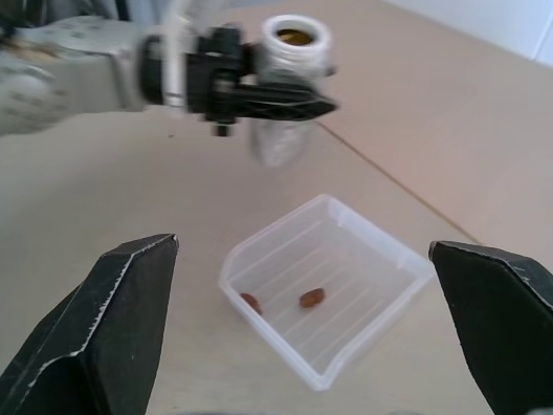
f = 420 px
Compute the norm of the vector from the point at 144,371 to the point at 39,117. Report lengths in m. About 0.247 metres
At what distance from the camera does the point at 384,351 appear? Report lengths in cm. About 26.5 centimetres
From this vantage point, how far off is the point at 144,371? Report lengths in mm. About 77 millimetres
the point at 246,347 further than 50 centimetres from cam No
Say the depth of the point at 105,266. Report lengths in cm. About 7.2 centimetres
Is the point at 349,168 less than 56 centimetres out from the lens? Yes
